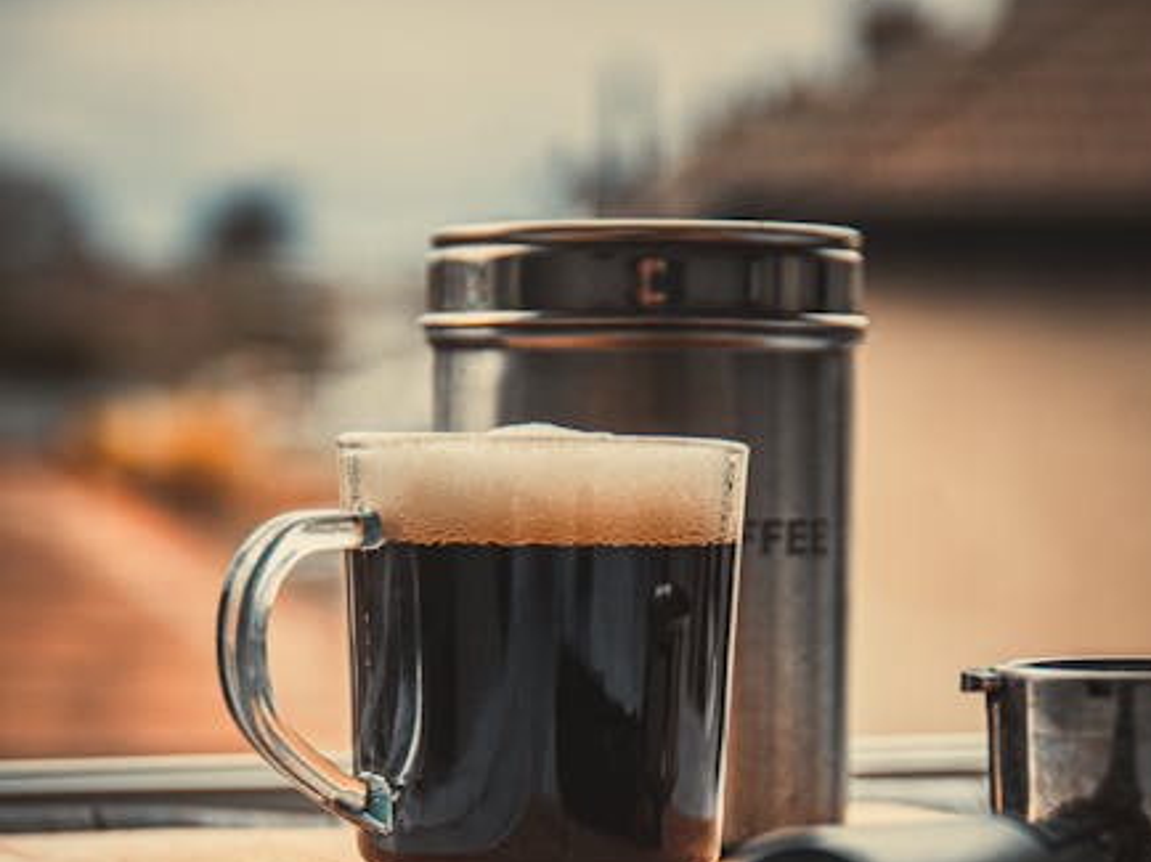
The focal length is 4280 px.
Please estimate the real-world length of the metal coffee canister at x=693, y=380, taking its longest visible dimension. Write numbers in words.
sixteen centimetres

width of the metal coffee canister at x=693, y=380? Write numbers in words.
eleven centimetres

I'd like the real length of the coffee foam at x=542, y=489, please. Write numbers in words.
nine centimetres

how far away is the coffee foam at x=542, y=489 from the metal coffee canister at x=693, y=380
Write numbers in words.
fourteen centimetres

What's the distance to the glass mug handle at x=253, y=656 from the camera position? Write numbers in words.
ninety-five centimetres

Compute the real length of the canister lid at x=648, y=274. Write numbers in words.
eleven centimetres

